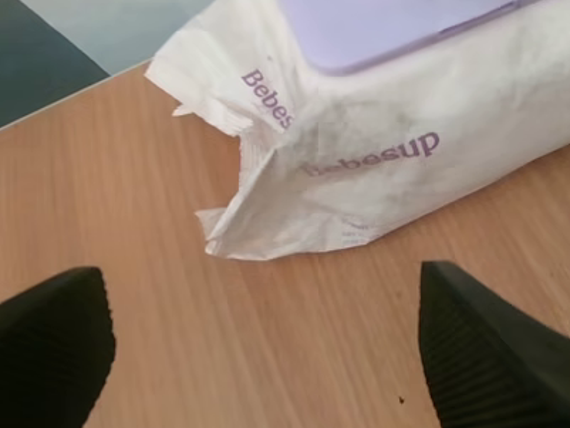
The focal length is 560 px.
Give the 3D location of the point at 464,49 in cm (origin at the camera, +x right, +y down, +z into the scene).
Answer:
(5.8, -5.3, 17.3)

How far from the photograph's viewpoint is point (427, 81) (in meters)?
0.176

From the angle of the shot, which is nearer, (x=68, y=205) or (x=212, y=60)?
(x=212, y=60)

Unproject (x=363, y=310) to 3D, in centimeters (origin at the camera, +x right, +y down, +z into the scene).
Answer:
(3.2, 4.0, 22.9)

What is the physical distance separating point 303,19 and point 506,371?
0.148 metres

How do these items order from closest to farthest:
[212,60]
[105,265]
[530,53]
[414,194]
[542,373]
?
[542,373] < [530,53] < [414,194] < [212,60] < [105,265]

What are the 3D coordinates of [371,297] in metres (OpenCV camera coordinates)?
(0.036, 0.035, 0.230)

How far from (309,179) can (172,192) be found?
0.335 feet

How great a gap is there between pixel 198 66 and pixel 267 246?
0.267 ft

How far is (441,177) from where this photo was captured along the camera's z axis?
0.197 meters

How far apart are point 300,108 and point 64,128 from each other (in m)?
0.185

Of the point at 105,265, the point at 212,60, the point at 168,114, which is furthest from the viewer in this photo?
the point at 168,114

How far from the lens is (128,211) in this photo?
0.925 feet

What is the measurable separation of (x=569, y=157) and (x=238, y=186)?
0.489 ft

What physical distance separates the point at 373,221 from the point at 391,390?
0.216ft

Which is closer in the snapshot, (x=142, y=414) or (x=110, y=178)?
(x=142, y=414)

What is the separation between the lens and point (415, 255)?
23.0cm

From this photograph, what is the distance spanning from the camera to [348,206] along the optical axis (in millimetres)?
209

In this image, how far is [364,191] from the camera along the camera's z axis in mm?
202

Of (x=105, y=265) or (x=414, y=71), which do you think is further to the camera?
(x=105, y=265)

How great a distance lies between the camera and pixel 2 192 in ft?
1.021

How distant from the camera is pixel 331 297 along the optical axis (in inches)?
9.27

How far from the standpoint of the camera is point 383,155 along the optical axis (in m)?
0.188
